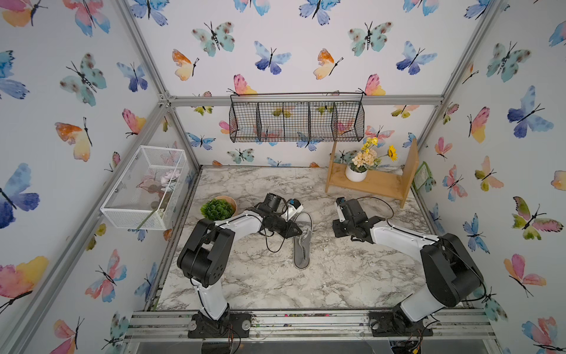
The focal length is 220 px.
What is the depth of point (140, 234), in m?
0.833
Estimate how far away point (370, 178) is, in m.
1.071
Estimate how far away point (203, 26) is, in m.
0.771
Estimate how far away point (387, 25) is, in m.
0.771
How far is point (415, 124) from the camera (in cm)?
106.1
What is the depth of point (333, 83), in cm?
89.6
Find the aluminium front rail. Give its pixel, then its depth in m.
(301, 325), 0.763 m
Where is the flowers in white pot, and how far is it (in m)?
(357, 169), 1.021 m
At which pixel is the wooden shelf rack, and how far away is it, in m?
(396, 183), 1.065 m
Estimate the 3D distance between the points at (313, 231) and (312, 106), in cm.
54.0
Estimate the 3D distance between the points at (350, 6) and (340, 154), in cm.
63.3
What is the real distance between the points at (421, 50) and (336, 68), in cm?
31.5
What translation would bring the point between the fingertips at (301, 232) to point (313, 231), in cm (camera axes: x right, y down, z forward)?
5.7, 0.8, 6.7
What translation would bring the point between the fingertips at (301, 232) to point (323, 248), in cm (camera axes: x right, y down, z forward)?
9.5, 7.3, 2.5
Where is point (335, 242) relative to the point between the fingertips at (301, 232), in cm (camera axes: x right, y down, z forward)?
14.9, 5.1, 4.8
